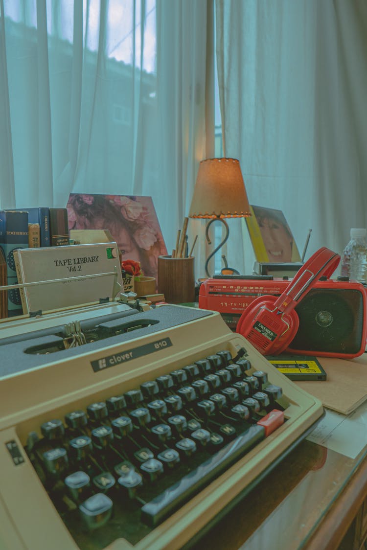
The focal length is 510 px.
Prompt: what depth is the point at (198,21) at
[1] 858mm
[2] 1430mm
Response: 2

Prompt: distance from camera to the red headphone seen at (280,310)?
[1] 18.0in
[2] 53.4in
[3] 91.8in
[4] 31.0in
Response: 4

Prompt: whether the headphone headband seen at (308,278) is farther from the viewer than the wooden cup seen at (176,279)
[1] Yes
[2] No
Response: 2

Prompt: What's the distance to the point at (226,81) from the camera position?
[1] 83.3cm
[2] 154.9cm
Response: 2

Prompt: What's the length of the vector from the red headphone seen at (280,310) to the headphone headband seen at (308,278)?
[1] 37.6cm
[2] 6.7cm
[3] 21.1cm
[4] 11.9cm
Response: 2

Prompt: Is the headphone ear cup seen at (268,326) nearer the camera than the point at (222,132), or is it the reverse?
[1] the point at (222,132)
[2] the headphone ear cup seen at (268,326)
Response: 2

